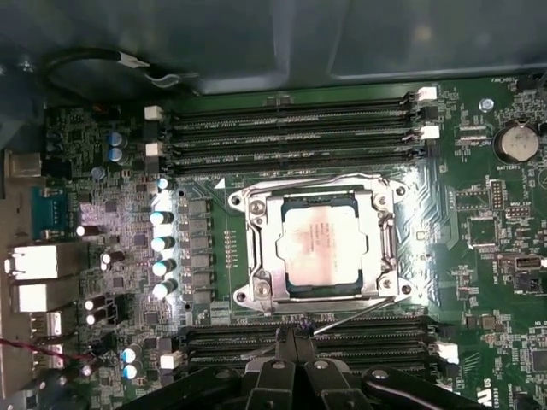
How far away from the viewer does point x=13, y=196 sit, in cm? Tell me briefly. Its depth is about 17.8 cm.
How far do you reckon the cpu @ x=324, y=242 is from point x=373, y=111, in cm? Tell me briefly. Just about 8.1 cm.
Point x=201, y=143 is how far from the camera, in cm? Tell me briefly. 20.0 cm from the camera.
